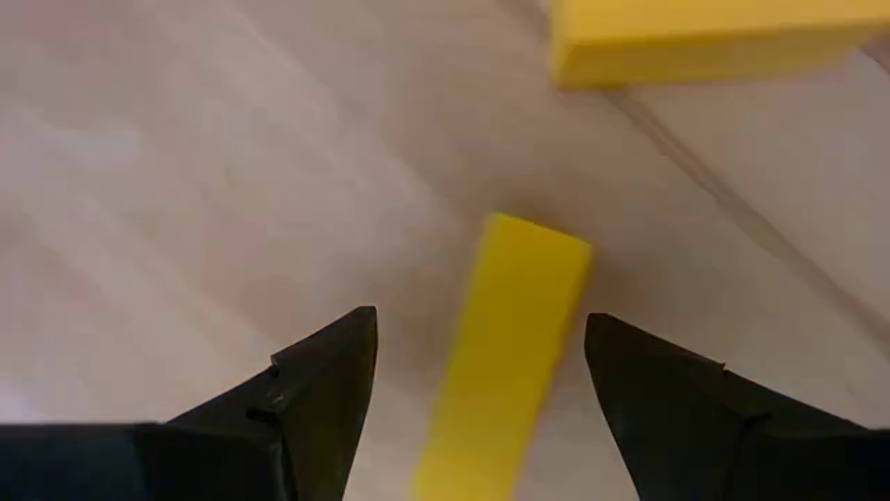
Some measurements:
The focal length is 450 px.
Prompt: What three-part shift, in the hand's frame, reaches the yellow block at <508, 350>?
Response: 0.4 cm right / 0.3 cm down / 0.2 cm back

